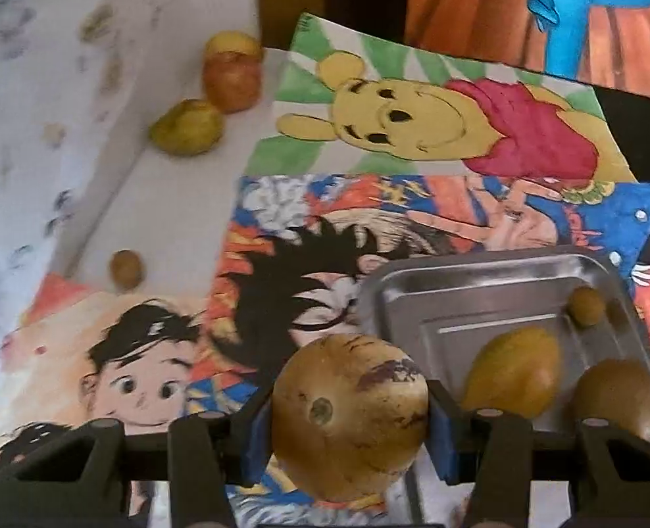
> From the camera, how far is the spot at (289, 142) in millimeters? Answer in a sentence.
The spot at (289, 142) lies at roughly 446 millimeters from the camera.
> Between the spot at (622, 212) and the spot at (540, 165), which is at greater depth? Answer in a sentence.
Between the spot at (622, 212) and the spot at (540, 165), the more distant from the lens is the spot at (540, 165).
> please estimate depth for the spot at (510, 225)
Measure in millimeters. Answer in a sentence.
The spot at (510, 225) appears at a camera distance of 361 millimeters.
> For the spot at (632, 162) and the spot at (2, 379), which is farther from the camera? Answer in a sentence.
Measured from the camera, the farther of the spot at (632, 162) and the spot at (2, 379) is the spot at (632, 162).
> How far away from the viewer does the spot at (587, 438) sit in millimeters? Answer in a sentence.
In this image, the depth of the spot at (587, 438) is roughly 81 millimeters.
> Between the spot at (289, 142) and the spot at (587, 438), what's the distance in millimeters? Answer in a sentence.
A straight line from the spot at (289, 142) to the spot at (587, 438) would be 402 millimeters long.
